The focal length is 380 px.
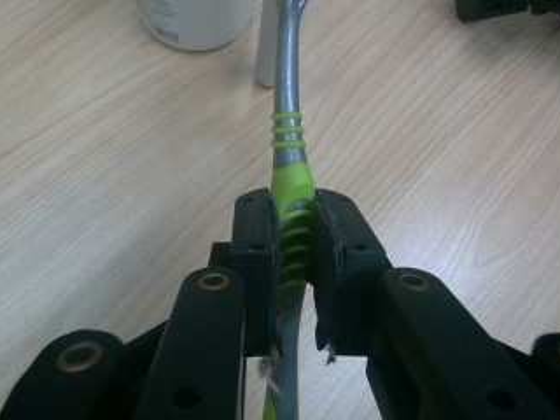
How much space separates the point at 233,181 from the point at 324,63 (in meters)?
0.096

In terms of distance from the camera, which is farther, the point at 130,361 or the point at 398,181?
the point at 398,181

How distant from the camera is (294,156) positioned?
0.102 m

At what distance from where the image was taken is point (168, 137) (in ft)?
0.679

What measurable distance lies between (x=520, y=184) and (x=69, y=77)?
270 mm

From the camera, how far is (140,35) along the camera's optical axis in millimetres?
222

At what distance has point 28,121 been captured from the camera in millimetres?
197

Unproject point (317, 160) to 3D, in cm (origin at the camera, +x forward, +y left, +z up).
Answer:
(21.7, -2.1, 2.8)

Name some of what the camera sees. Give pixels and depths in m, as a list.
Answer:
- toothbrush (287, 132): 0.101 m

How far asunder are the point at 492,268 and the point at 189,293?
7.81 inches

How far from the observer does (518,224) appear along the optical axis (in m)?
0.225

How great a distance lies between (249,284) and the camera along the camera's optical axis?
0.259 ft

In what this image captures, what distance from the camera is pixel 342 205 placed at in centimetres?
9.9

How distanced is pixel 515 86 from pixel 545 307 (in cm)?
13.8

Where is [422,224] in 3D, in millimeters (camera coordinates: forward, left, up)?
(216, -79, -8)

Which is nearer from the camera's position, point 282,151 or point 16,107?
point 282,151

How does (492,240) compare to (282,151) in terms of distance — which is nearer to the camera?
(282,151)

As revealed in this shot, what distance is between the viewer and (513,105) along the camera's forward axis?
24.8 centimetres
